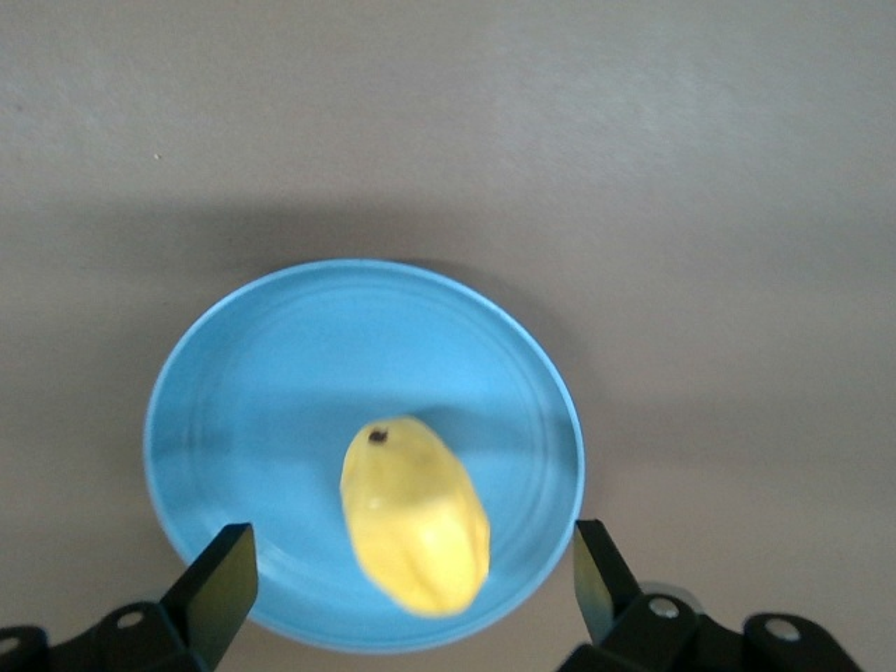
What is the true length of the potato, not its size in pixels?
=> 86 millimetres
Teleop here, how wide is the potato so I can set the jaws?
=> 56 millimetres
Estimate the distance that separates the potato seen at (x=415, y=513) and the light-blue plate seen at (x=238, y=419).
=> 101 millimetres
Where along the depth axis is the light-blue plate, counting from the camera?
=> 255 millimetres
